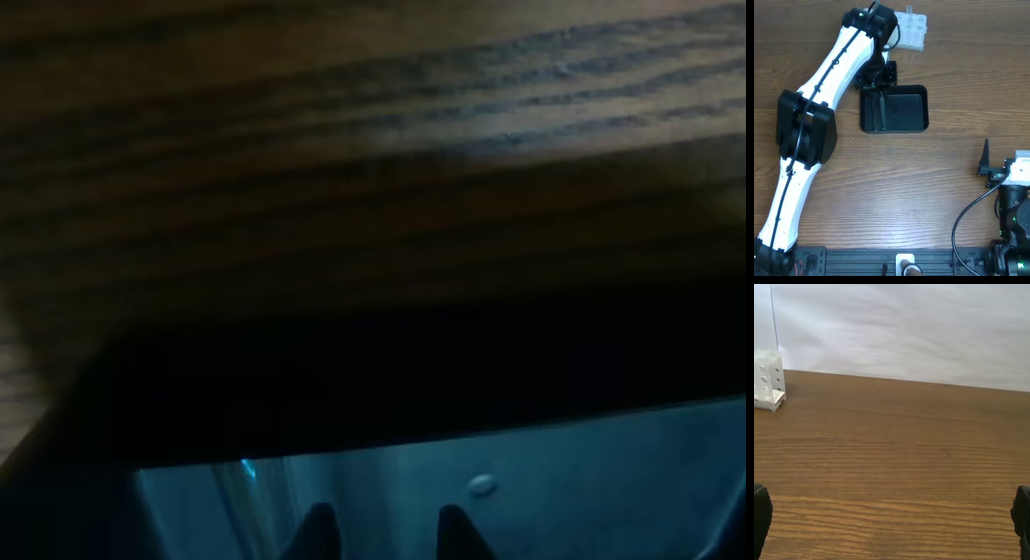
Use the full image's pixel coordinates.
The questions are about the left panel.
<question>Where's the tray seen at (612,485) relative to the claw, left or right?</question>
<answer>right</answer>
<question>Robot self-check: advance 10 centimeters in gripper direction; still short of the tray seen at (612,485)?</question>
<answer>no</answer>
